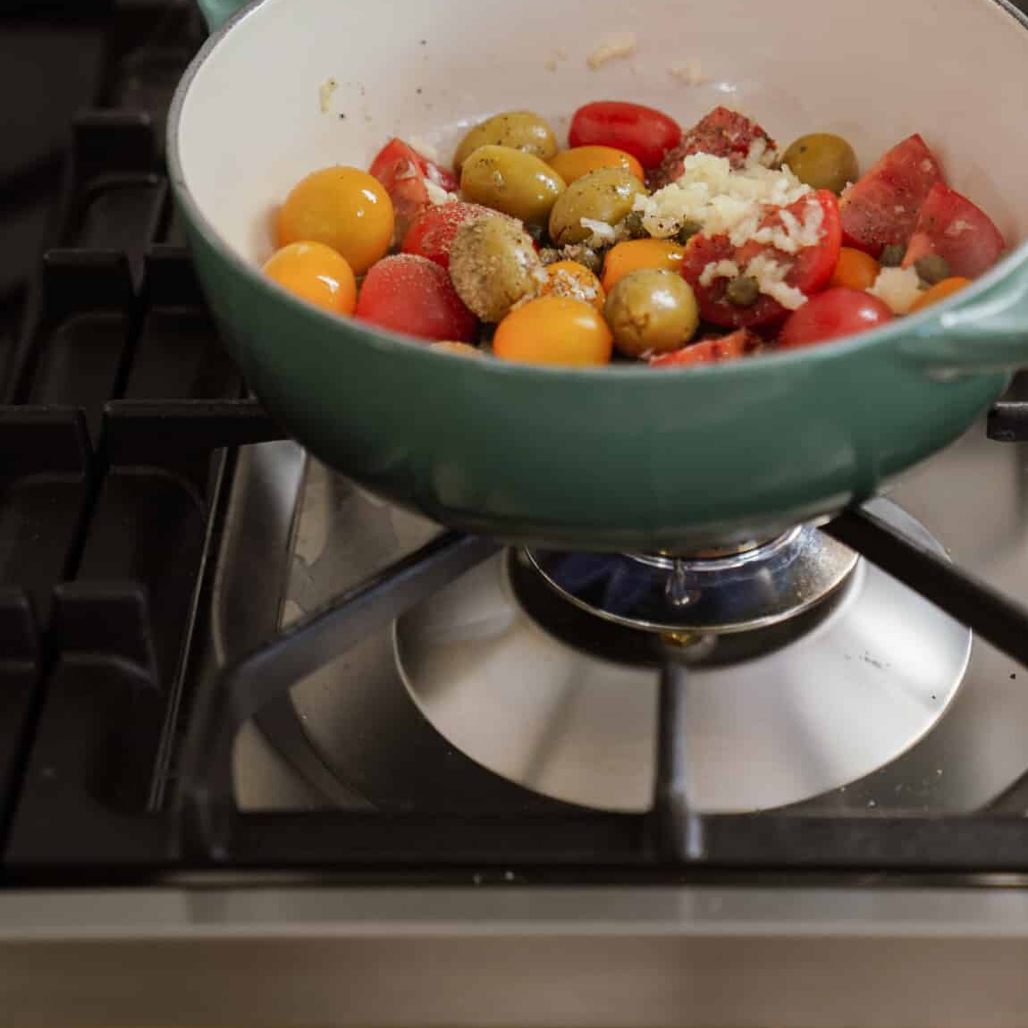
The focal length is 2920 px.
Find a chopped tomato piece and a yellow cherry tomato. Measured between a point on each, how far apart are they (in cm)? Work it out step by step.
Chopped tomato piece: at (761, 255), depth ~ 80.3 cm
Yellow cherry tomato: at (554, 334), depth ~ 78.6 cm
Offset across the image ~ 6.0 cm
Depth offset = 80.3 - 78.6 = 1.7 cm
Total distance = sqrt(offset across the image**2 + depth offset**2) = sqrt(6.0**2 + 1.7**2) = 6.2 cm
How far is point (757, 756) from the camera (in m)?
0.77
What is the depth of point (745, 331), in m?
0.81
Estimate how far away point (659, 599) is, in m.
0.81
